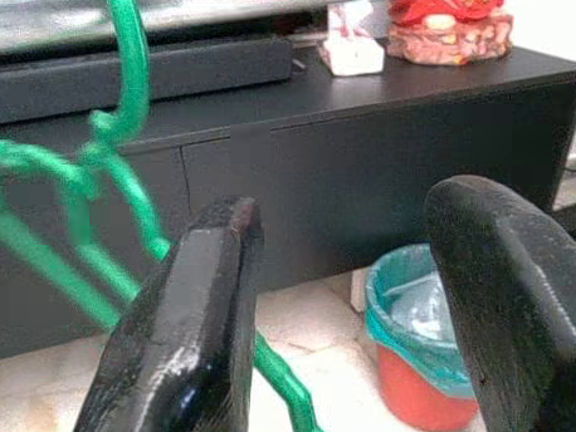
[request] Tell me which of point (401, 362) and point (11, 16) sits nearer to the lens.
[reply] point (11, 16)
[request] How much distance separates the camera from point (455, 416) (centimetres)? Digits only.
[reply] 82
[request] what is distance of point (435, 211) to the camera
Use centimetres. Digits only.
[reply] 10
